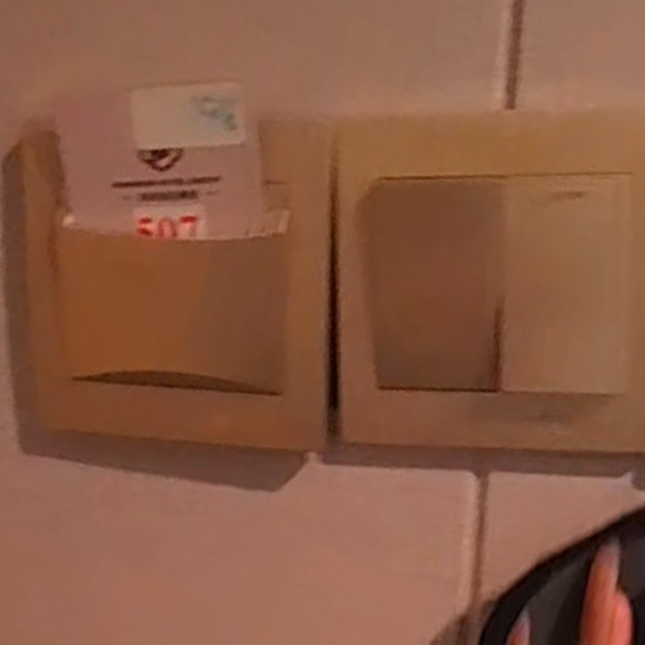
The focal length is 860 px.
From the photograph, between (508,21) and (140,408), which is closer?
(508,21)

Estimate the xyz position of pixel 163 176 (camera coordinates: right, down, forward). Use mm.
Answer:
(-42, -38, 227)

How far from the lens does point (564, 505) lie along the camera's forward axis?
233 mm

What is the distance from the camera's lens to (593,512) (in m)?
0.23

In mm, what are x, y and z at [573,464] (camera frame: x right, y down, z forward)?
(69, 39, 231)

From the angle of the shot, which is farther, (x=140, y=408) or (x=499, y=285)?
(x=140, y=408)

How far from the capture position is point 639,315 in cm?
21.7

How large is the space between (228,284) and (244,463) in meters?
0.05

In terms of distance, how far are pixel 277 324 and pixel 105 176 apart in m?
0.06

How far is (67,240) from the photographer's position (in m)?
0.24

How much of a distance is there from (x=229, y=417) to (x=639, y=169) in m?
0.13

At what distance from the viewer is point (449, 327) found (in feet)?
0.73

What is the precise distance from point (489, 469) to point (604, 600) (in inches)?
1.80

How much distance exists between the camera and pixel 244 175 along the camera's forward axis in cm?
22.2

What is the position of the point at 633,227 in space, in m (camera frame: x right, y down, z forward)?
(0.078, -0.024, 0.214)

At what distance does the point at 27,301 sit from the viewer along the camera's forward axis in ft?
0.80

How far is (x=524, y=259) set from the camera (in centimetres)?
21.7

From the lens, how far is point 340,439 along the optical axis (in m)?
0.24

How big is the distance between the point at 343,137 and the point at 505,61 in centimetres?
4.5

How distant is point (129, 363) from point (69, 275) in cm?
2.9
